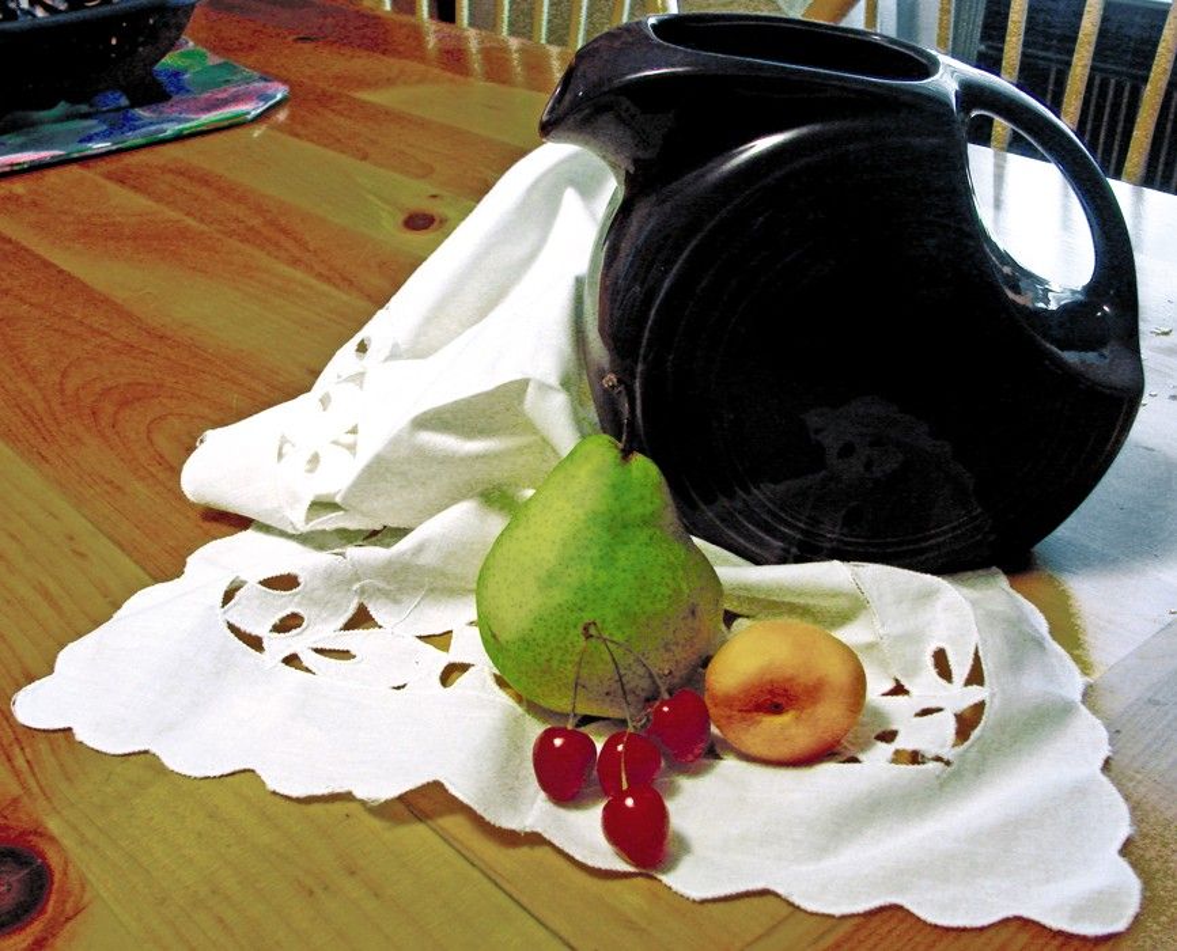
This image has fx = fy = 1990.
> Is point <30, 540> nearer the camera than the red cherry near <638, 825> is? Write 1 for yes and 0 for no.
0
> the black ceramic pitcher further from lens than point <72, 453>
Write 1 for yes and 0 for no.
0
> Camera distance of the green pear?
62.3 centimetres
> Camera-to-point <1032, 667> range?
64.6 centimetres
